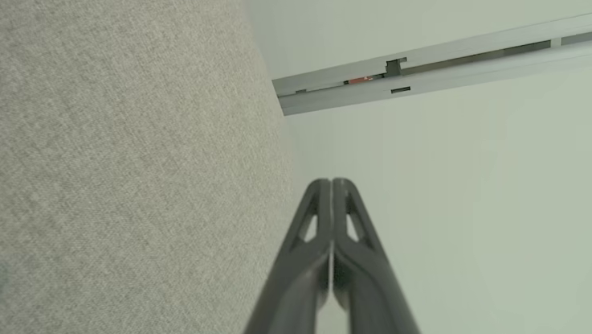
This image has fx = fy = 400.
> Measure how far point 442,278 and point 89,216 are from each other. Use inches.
Around 34.0in.
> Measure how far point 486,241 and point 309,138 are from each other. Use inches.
Around 16.8in.
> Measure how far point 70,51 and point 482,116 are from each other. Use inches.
Around 25.2in.
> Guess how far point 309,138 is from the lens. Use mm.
Around 763mm.
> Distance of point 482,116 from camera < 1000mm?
Yes.
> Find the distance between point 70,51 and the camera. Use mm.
Around 173mm.
